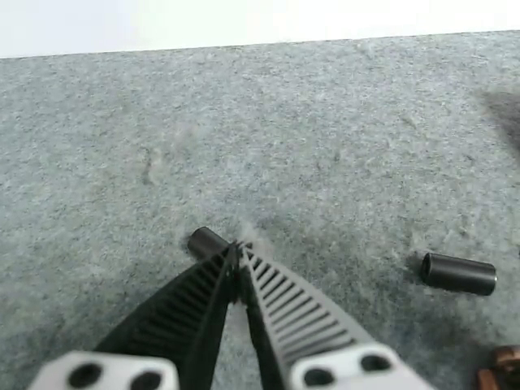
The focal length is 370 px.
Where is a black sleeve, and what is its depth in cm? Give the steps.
Pixel: (206, 241)
Opposite edges: (194, 256), (216, 234)
Span in the image = sqrt((216 - 194)**2 + (256 - 234)**2) = 31 px
Real span ~ 1.9 cm
Depth = focal length * real span / span in the image = 370 * 1.9 / 31 = 22.7 cm
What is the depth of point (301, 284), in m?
0.10
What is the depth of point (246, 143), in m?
0.30
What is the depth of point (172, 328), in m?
0.09
